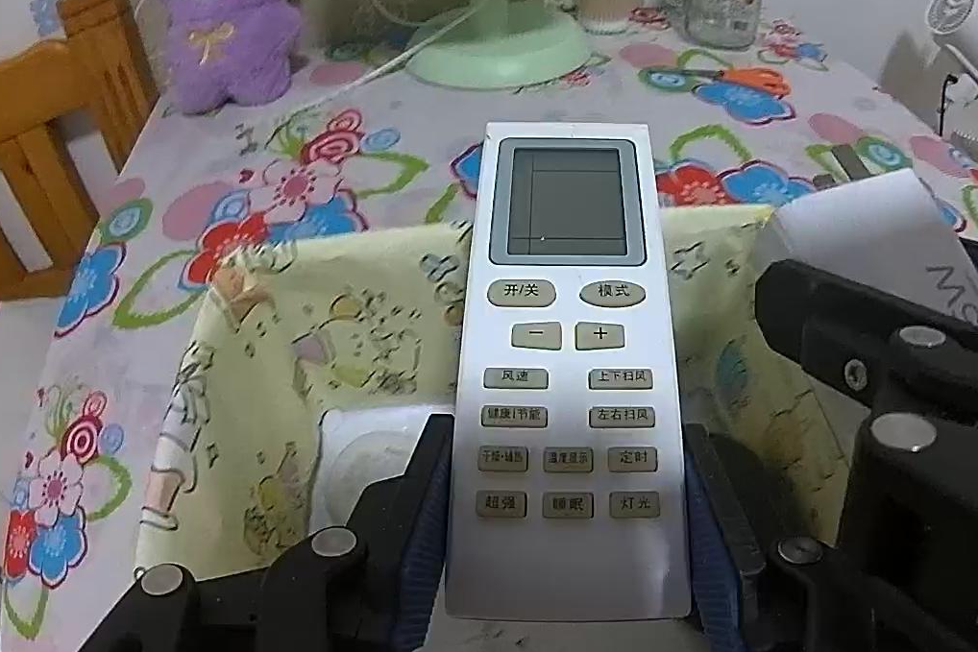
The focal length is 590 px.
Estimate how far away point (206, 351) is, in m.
0.155
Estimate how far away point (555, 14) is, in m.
0.535
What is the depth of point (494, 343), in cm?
11.8
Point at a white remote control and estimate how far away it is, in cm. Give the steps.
Position in the image: (568, 422)
Opposite edges: (459, 372), (675, 372)
Size in pixels = 675 - 459 = 216 px
Physical size ~ 4.3 cm
Distance from the camera = focal length * physical size / size in pixels = 590 * 4.3 / 216 = 11.7 cm
